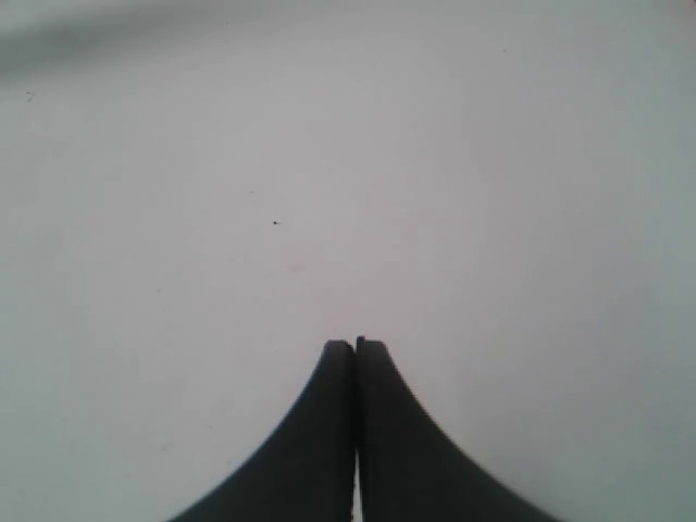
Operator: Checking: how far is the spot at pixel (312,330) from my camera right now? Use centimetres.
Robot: 23.3 centimetres.
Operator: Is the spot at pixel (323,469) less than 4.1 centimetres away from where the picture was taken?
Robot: No.
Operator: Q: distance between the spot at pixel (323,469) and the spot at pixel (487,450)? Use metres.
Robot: 0.136 metres.
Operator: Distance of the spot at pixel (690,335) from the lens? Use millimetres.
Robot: 203 millimetres.
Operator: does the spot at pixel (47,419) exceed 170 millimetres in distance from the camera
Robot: Yes.
